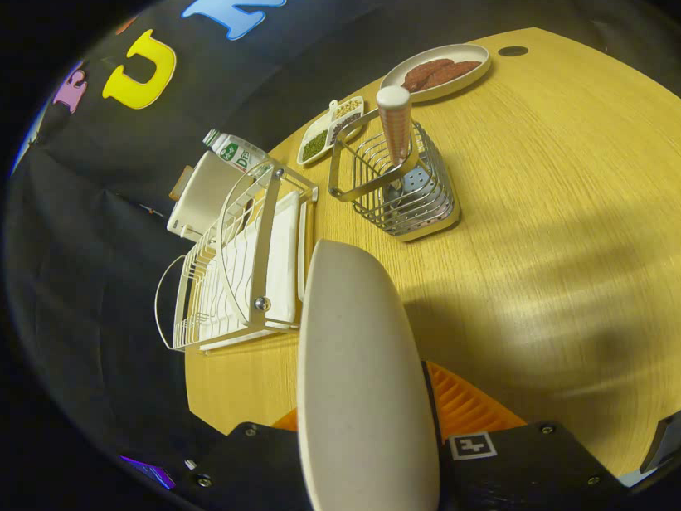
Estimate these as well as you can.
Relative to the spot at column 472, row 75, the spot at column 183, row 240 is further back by eighty-four centimetres.
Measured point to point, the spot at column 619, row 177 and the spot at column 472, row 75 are twenty-five centimetres apart.
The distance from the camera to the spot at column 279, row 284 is thirty-six centimetres.
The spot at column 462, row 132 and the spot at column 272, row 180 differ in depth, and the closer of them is the spot at column 462, row 132.
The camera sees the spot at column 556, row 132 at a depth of seventeen centimetres.
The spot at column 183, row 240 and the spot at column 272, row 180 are ninety-eight centimetres apart.
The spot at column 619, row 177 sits twelve centimetres from the camera.
